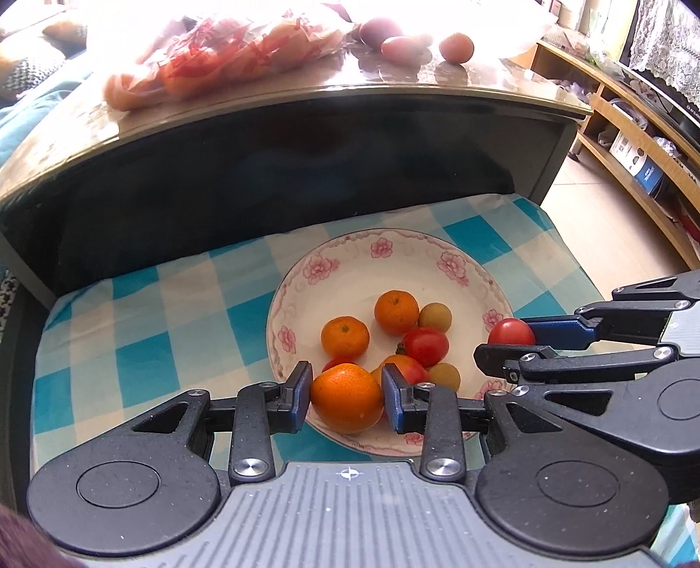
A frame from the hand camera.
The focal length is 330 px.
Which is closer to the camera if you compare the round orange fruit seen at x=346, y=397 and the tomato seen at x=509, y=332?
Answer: the round orange fruit
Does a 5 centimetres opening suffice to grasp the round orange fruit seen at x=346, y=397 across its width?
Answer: yes
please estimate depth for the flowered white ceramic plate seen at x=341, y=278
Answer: 26.9 centimetres
